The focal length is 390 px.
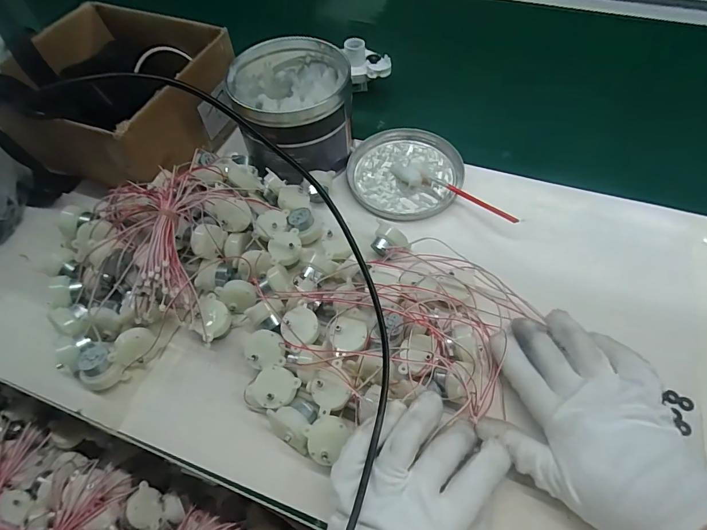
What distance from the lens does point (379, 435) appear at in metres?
0.270

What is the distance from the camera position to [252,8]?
1.101 m

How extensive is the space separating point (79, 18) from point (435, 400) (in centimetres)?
58.0

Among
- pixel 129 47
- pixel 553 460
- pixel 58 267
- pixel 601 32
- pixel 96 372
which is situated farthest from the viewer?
pixel 601 32

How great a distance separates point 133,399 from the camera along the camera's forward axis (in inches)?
13.26

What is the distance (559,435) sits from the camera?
27.2 centimetres

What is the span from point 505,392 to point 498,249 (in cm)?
15.0

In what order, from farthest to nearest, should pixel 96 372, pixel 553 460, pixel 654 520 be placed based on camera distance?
1. pixel 96 372
2. pixel 553 460
3. pixel 654 520

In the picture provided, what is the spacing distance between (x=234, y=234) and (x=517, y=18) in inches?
22.26

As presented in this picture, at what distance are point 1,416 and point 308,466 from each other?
0.378 m

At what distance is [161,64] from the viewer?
482mm

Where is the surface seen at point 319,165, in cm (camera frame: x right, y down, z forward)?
(-3.8, -11.0, 43.5)

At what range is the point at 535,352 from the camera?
31.4 cm

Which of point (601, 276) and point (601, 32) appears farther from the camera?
point (601, 32)

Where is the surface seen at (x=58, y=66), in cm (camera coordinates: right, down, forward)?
(-34.4, -23.2, 45.9)

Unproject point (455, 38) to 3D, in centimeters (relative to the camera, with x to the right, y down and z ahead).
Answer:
(16.4, -36.4, 63.3)

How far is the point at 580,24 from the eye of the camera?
631 millimetres

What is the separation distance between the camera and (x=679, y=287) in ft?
1.181

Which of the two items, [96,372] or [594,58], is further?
[594,58]

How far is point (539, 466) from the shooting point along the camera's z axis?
0.269 m

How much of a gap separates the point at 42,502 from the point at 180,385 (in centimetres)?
19.5

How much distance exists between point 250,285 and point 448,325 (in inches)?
7.05

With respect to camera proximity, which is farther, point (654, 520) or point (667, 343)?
point (667, 343)
